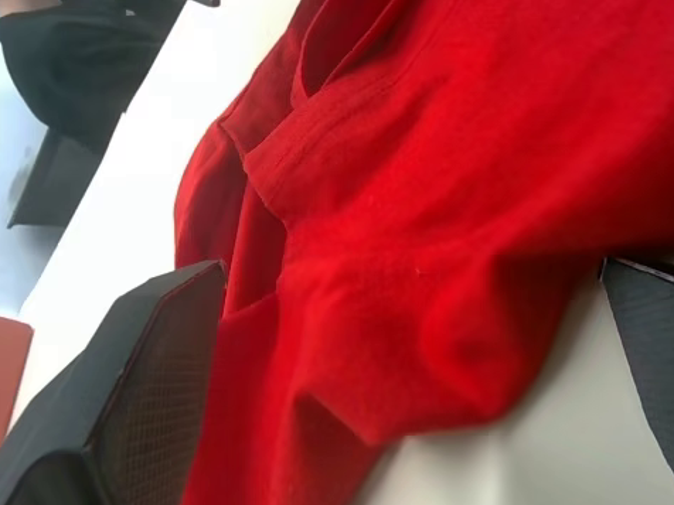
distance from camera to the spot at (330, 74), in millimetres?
about 184 millimetres

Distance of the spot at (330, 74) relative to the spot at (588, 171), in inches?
about 4.7 inches

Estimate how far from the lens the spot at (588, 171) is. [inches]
about 3.2 inches

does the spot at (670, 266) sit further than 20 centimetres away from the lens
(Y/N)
N

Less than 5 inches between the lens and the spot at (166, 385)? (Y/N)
Y

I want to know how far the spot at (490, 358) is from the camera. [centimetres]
about 10.0 centimetres

